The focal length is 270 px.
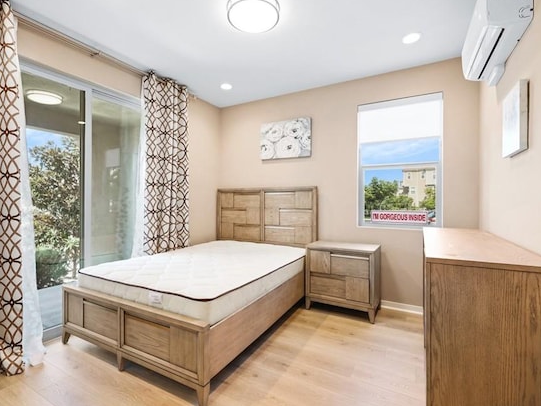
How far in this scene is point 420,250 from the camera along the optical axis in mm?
2810

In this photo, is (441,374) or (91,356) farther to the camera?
(91,356)

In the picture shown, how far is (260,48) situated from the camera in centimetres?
249

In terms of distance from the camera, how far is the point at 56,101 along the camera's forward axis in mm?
2382

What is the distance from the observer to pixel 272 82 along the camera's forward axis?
3.23 metres

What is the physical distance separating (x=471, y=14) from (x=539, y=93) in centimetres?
124

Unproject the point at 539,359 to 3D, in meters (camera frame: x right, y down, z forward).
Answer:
(0.95, 0.55, 0.95)

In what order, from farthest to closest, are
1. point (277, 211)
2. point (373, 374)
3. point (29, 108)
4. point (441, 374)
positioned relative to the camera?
point (277, 211)
point (29, 108)
point (373, 374)
point (441, 374)

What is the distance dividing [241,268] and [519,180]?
1931 mm

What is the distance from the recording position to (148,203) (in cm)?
290

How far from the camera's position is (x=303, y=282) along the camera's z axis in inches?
117

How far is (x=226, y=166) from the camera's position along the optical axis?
13.4 feet

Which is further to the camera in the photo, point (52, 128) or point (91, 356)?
point (52, 128)

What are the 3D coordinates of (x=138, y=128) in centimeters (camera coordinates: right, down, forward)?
(-154, -87, 308)

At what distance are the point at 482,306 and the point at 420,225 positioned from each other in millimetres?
2020

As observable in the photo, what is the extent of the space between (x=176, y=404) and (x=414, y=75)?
11.6 feet

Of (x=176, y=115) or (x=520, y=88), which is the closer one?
(x=520, y=88)

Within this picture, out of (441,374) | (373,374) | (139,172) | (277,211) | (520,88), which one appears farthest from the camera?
(277,211)

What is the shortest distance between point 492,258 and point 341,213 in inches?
82.4

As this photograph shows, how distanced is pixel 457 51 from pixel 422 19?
744 mm

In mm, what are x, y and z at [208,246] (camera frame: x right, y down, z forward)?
(-790, 554, 3346)

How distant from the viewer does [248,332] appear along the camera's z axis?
6.30 ft

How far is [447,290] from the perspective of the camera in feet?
3.52
